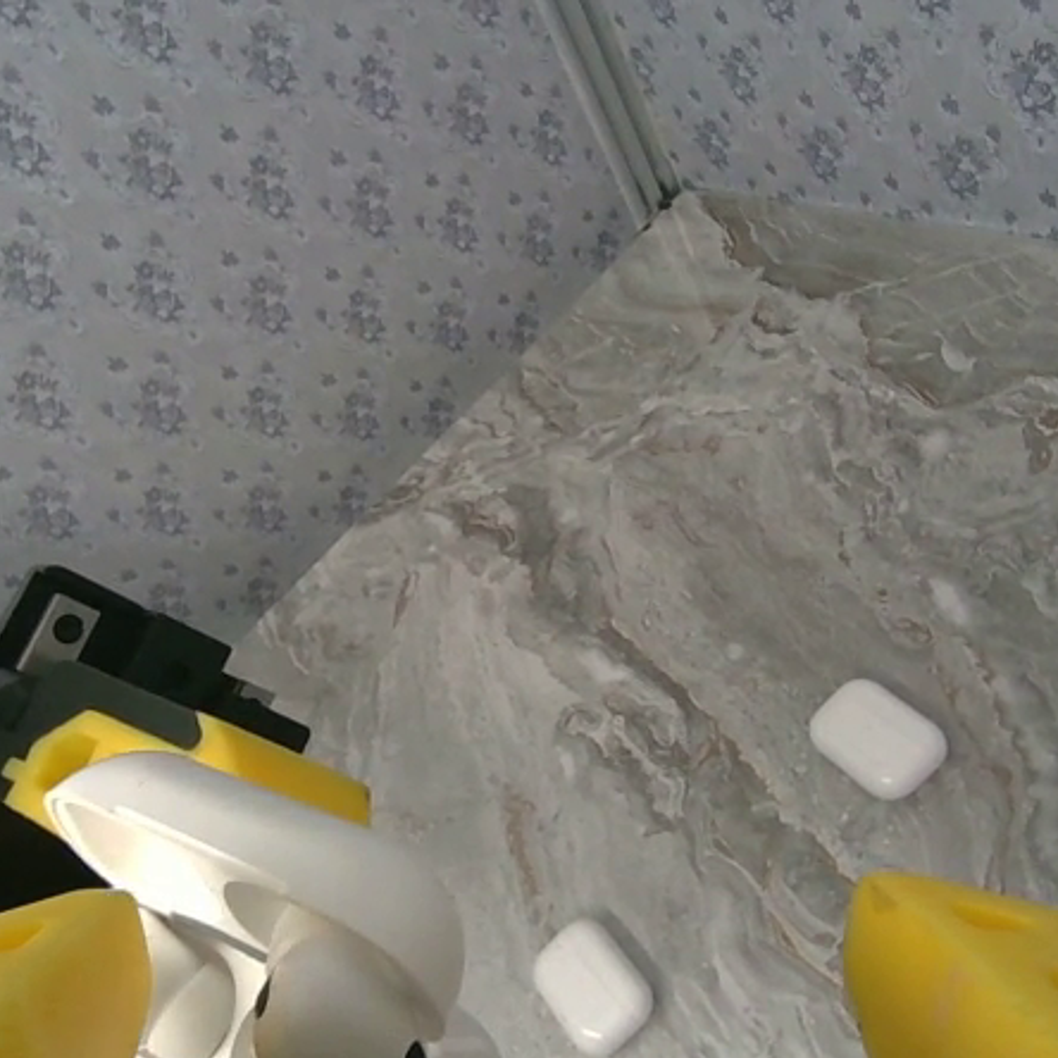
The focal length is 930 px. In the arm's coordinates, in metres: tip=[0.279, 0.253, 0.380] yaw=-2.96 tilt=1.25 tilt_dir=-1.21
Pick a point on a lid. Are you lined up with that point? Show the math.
Lid: pixel (208, 847)
Going straight down, the gripper lands: below the picture
Error right in the picture ≈ -0.028 m
Error up in the picture ≈ 0.009 m
Picture right, in the arm's axes = (cos(yaw), sin(yaw)) = (cos(-2.96), sin(-2.96)) = (-0.984, -0.181)
Picture up, in the arm's axes = (-sin(yaw), cos(yaw)) = (0.181, -0.984)
Move = error right × picture right + error up × picture up = -0.028 × (-0.984, -0.181) + 0.009 × (0.181, -0.984) = (0.029, -0.004) m
Target = tip + move = (0.279, 0.253) + (0.029, -0.004) = (0.308, 0.249) m
Length of the move = √(0.029² + (-0.004)²) = 0.029 m
Lined up (within 0.02 m)? 0.029 ≥ 0.02, so no
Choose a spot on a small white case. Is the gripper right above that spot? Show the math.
Small white case: pixel (870, 732)
Going straight down, the gripper lands: below the picture
Error right in the picture ≈ 0.031 m
Error up in the picture ≈ 0.210 m
Picture right, in the arm's axes = (cos(yaw), sin(yaw)) = (cos(-2.96), sin(-2.96)) = (-0.984, -0.181)
Picture up, in the arm's axes = (-sin(yaw), cos(yaw)) = (0.181, -0.984)
Move = error right × picture right + error up × picture up = 0.031 × (-0.984, -0.181) + 0.210 × (0.181, -0.984) = (0.008, -0.212) m
Target = tip + move = (0.279, 0.253) + (0.008, -0.212) = (0.287, 0.041) m
Length of the move = √(0.008² + (-0.212)²) = 0.212 m
Lined up (within 0.02 m)? 0.212 ≥ 0.02, so no
